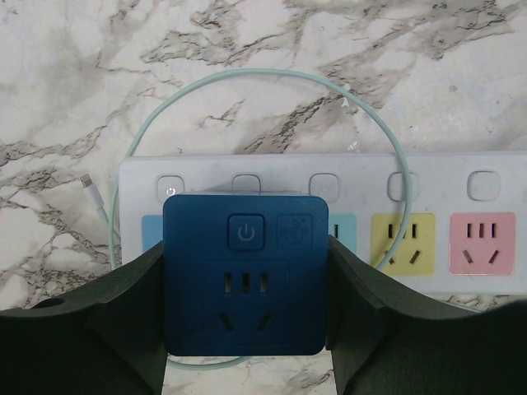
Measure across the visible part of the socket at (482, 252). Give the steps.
True span ≈ 3.3 cm
Edges: (482, 213), (482, 274)
Apparent span = 274 - 213 = 61 px
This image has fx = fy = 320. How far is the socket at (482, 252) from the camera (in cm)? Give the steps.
Distance from the camera = focal length × true span / apparent span = 320 × 3.3 / 61 = 17.3 cm
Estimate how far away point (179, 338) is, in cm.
11.4
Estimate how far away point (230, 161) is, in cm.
17.8
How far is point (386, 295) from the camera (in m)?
0.081
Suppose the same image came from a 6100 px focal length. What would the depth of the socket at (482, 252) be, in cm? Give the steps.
Distance from the camera = focal length × true span / apparent span = 6100 × 3.3 / 61 = 330.0 cm
